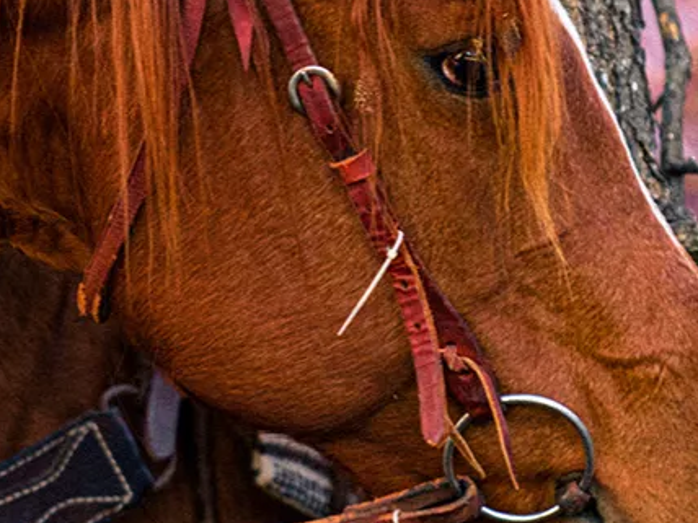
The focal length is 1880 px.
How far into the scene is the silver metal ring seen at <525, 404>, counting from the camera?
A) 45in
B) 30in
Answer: A)
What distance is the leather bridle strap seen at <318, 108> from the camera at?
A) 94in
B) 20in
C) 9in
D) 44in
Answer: D)
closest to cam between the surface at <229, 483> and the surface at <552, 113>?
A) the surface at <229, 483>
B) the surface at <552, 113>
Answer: B)
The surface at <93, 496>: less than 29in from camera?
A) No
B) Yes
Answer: A)
